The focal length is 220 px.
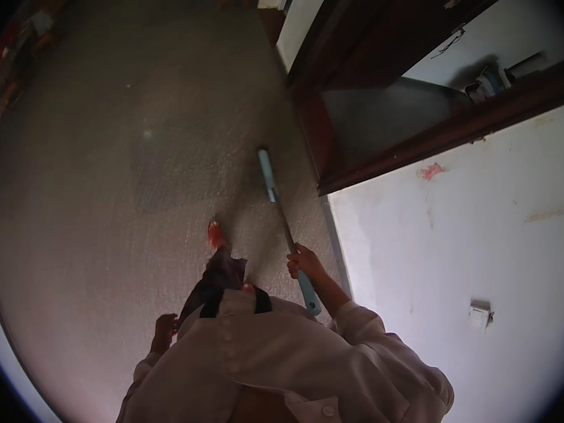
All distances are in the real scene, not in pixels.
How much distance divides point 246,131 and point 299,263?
1.107 m

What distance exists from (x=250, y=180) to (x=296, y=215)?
36.9 centimetres

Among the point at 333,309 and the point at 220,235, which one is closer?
the point at 333,309

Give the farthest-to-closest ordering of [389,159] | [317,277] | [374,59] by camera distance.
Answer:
[374,59] → [389,159] → [317,277]

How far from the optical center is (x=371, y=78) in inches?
58.03

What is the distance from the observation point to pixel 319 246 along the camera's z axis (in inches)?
55.50

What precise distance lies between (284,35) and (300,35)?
0.317 metres

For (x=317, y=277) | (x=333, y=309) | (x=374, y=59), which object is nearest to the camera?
(x=333, y=309)

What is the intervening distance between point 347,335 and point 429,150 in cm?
59.1

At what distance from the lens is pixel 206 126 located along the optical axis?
1.334 meters

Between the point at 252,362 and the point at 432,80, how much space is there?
8.278ft

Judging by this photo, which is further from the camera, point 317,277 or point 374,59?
point 374,59

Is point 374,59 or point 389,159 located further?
point 374,59

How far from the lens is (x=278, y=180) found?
1.378 metres

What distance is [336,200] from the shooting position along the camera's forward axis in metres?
1.274

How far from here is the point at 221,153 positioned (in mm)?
1310

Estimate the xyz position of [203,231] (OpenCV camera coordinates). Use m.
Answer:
(-0.473, 0.125, 1.241)

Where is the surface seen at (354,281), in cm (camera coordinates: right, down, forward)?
(45.8, 45.0, 127.8)

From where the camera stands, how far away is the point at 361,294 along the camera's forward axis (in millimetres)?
1233

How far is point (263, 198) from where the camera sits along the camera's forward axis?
133.2 cm

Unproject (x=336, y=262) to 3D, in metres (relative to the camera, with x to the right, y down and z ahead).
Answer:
(0.369, 0.348, 1.412)

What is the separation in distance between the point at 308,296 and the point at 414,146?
58.5cm

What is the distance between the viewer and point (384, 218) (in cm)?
88.7
